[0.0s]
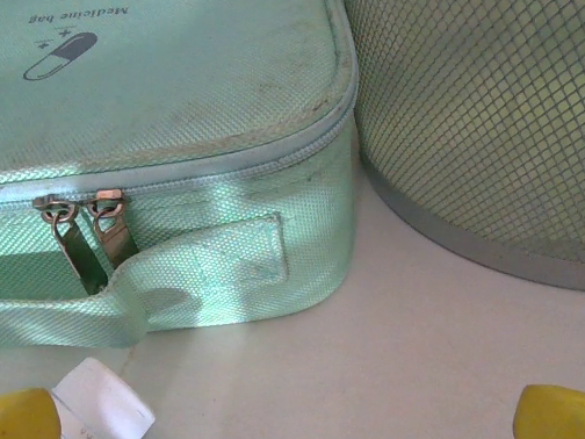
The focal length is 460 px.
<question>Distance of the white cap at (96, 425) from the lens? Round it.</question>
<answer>13 cm</answer>
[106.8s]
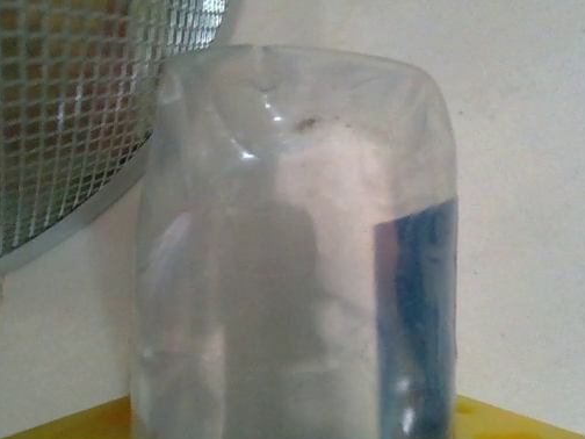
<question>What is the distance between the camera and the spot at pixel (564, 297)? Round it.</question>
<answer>12 cm</answer>
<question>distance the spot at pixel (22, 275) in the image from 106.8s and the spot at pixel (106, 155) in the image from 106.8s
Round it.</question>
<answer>4 cm</answer>
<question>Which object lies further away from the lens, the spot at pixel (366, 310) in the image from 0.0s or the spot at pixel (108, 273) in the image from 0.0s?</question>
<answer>The spot at pixel (366, 310) in the image from 0.0s</answer>
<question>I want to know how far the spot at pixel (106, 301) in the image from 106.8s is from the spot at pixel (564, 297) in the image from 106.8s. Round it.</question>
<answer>12 cm</answer>
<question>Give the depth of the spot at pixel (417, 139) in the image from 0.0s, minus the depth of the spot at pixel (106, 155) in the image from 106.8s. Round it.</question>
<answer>8 cm</answer>
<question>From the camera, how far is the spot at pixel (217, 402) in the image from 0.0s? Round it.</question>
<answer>17 cm</answer>
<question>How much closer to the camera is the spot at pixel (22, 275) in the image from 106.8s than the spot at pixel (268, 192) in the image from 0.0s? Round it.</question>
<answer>3 cm</answer>
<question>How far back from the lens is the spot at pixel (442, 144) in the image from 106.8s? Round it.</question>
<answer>12 cm</answer>
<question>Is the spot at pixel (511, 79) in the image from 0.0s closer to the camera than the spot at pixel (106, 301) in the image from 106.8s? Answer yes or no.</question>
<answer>No</answer>
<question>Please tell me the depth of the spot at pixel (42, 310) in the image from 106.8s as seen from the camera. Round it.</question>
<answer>11 cm</answer>
